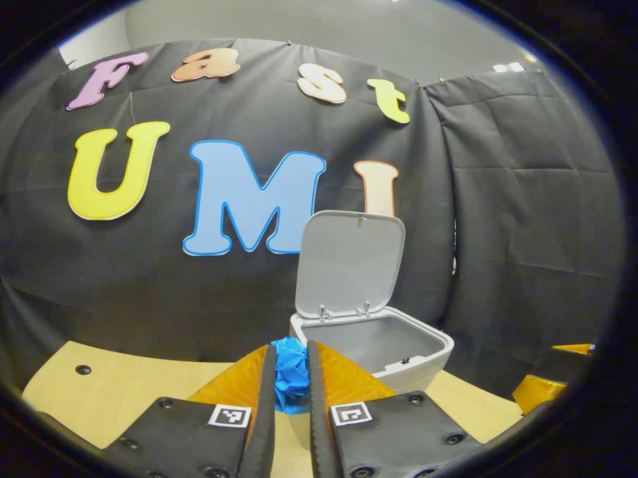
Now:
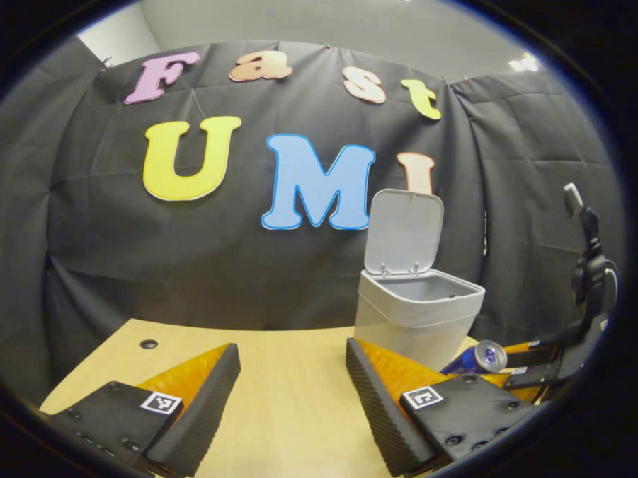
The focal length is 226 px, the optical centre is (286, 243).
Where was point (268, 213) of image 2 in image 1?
[190, 237]
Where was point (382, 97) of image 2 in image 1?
[341, 97]
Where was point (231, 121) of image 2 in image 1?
[159, 126]
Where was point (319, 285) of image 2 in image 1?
[254, 316]
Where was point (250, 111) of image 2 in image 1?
[184, 115]
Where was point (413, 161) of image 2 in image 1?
[372, 171]
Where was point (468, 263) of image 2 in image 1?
[435, 285]
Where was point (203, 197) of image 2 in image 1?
[122, 217]
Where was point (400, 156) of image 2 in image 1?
[358, 165]
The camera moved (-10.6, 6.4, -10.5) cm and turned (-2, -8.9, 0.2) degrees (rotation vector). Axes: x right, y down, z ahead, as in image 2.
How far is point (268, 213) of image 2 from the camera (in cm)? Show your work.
In image 1: (190, 237)
Lens distortion: too large to triangulate
Estimated depth ≈ 71.0 cm
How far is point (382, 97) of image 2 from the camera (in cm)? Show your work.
In image 1: (341, 97)
Lens distortion: too large to triangulate
Estimated depth ≈ 76.3 cm
